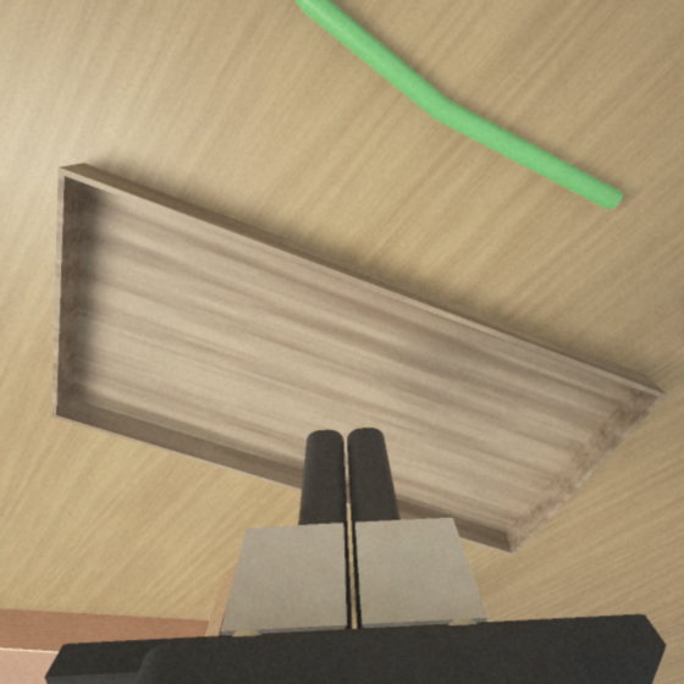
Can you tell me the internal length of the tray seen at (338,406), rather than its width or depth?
20.5cm
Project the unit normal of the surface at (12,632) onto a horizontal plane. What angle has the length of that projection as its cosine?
0 deg
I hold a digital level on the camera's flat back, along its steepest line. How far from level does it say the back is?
29 deg
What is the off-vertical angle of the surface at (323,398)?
90 deg
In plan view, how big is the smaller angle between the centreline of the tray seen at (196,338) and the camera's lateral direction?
20 deg
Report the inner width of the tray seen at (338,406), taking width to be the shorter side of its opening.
9.6cm
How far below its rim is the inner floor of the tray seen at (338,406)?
1.1cm
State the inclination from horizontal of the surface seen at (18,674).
0 deg
